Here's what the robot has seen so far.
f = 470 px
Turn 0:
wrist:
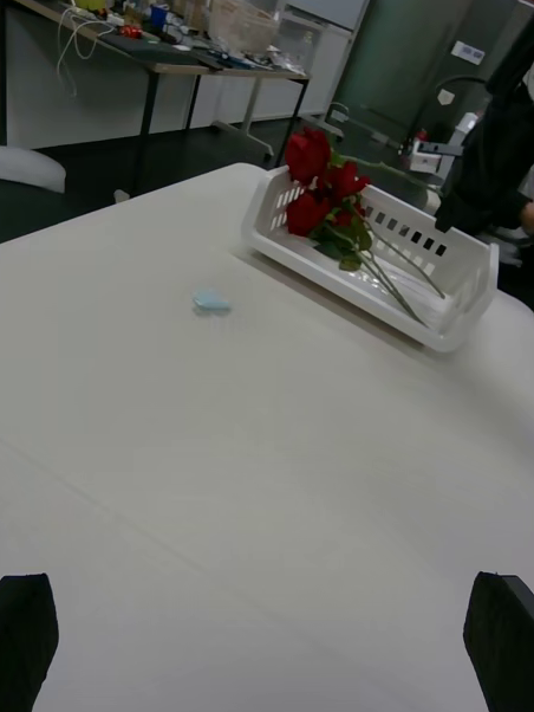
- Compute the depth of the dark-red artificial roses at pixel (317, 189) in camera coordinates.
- 0.792 m
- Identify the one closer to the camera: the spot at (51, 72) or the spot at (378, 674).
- the spot at (378, 674)
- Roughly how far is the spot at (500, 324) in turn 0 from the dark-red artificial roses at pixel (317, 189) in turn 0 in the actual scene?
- 0.412 m
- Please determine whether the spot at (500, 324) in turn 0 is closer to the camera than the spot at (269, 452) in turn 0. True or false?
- false
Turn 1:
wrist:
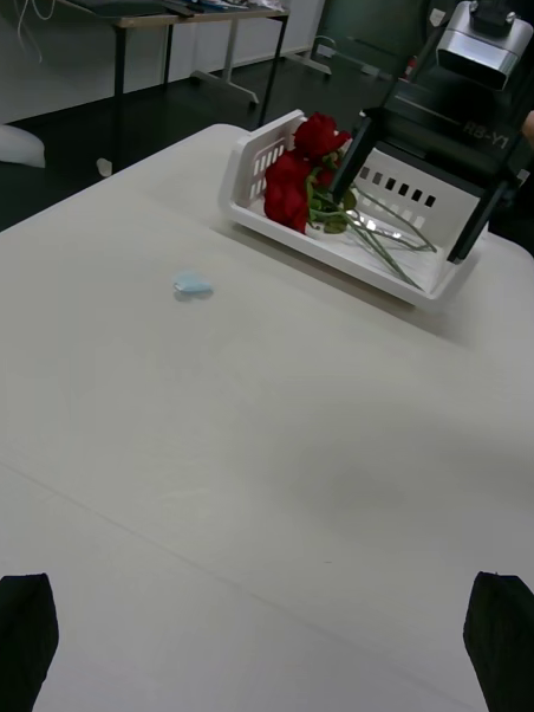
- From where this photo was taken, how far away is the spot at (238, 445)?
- 0.424 m
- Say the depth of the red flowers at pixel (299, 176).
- 0.748 m
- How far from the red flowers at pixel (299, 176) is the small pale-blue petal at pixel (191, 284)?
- 0.304 m
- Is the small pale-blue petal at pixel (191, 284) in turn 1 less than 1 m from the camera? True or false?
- true
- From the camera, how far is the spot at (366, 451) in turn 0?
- 0.477 m
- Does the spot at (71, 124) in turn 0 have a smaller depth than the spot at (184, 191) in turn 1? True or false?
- false
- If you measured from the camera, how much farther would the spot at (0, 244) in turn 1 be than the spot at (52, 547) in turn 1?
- 0.215 m
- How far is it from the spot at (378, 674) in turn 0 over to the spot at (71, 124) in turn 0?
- 2.791 m
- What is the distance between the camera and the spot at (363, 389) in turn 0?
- 0.554 m
